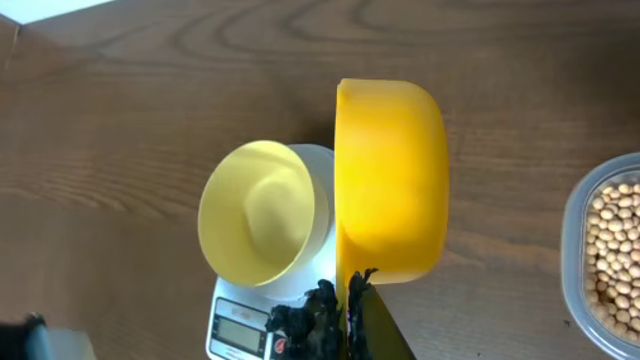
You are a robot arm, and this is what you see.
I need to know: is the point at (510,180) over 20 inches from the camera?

No.

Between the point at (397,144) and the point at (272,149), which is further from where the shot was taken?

The point at (272,149).

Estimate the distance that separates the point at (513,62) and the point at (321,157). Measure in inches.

7.3 inches.

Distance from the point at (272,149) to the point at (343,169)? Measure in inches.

9.8 inches.

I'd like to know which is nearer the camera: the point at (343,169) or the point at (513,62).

The point at (343,169).

